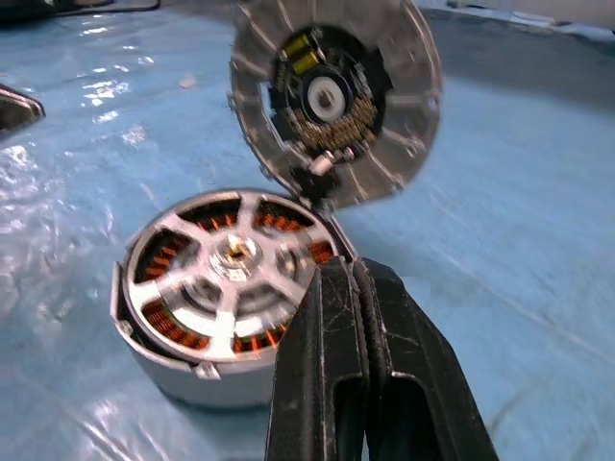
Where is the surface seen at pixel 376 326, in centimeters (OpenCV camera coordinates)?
(1.3, 1.7, 6.9)

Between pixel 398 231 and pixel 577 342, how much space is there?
0.308ft

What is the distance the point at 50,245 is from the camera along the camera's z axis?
211 mm

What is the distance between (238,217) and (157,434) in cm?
8.9

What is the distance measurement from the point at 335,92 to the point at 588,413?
150 millimetres

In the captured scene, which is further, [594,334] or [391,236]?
[391,236]

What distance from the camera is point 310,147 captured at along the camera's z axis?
0.167m

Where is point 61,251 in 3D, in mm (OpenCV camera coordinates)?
(-134, 10, 207)

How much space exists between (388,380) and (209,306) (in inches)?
3.56

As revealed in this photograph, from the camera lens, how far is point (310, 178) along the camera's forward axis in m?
0.168

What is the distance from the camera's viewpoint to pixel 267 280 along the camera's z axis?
14.2 cm

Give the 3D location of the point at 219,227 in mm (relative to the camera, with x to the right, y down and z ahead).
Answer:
(-36, -3, 164)

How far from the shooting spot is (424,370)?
0.061 m

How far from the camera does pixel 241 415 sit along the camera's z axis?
0.454 ft

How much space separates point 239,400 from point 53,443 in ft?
0.229

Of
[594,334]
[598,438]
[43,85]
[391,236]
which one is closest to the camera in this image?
[598,438]

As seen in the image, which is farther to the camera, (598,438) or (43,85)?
(43,85)

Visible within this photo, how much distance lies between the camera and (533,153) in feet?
0.885

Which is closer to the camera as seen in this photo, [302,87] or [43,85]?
[302,87]

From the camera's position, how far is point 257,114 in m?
0.170

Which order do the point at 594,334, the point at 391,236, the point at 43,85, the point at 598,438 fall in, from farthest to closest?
the point at 43,85 → the point at 391,236 → the point at 594,334 → the point at 598,438

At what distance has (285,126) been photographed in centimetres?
16.8

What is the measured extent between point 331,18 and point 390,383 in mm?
127
